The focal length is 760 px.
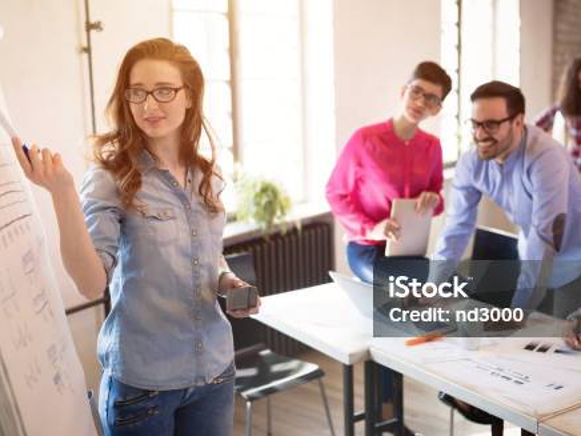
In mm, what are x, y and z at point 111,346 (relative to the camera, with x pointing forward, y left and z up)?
(1786, 417, -298)

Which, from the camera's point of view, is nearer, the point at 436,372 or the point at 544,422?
the point at 544,422

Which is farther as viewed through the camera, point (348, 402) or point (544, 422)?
point (348, 402)

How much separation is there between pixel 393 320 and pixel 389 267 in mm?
615

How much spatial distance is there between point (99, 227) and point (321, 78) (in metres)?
3.17

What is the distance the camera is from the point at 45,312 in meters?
1.60

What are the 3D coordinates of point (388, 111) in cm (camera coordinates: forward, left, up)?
(501, -65, 70)

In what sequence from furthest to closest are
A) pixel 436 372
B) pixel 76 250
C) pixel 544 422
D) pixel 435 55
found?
1. pixel 435 55
2. pixel 436 372
3. pixel 544 422
4. pixel 76 250

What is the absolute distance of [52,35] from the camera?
10.4 ft

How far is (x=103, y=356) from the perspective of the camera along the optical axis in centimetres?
181

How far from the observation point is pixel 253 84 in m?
4.49

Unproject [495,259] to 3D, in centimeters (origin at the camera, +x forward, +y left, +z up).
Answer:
(345, -93, -19)

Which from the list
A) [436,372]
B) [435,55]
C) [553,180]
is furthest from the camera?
[435,55]

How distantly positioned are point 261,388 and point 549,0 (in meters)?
5.09

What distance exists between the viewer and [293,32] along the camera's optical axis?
470cm

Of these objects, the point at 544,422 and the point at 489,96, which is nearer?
the point at 544,422

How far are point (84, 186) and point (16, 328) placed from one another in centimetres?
46

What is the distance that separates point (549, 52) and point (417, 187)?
402 centimetres

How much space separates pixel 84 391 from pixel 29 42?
1.77 meters

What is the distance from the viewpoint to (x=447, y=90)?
3.13m

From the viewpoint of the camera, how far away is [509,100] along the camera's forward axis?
9.01 ft

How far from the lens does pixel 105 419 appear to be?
178 cm

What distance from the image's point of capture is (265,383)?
3.06 m
